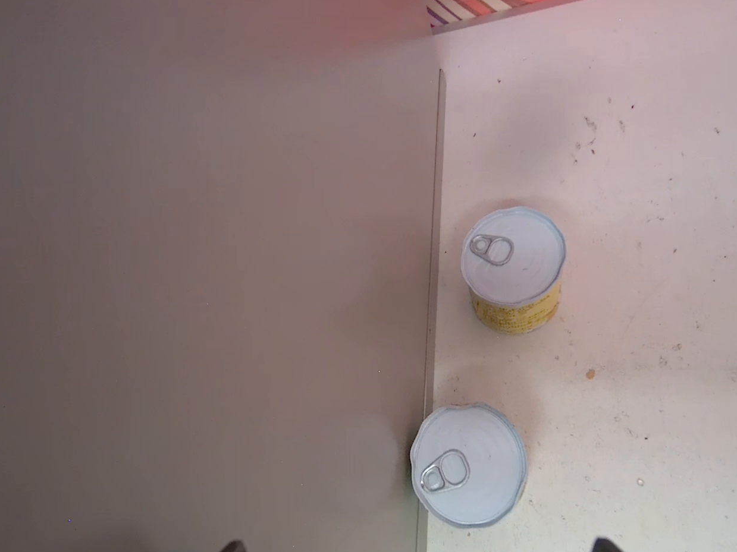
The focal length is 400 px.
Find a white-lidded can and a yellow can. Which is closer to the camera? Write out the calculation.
White-lidded can: at (468, 450), depth ≈ 25.8 cm
Yellow can: at (516, 245), depth ≈ 29.3 cm
Comparison: 25.8 < 29.3
Closer to the camera: white-lidded can
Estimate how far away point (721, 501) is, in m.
0.262
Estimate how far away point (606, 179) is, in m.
0.354
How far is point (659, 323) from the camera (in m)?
0.306
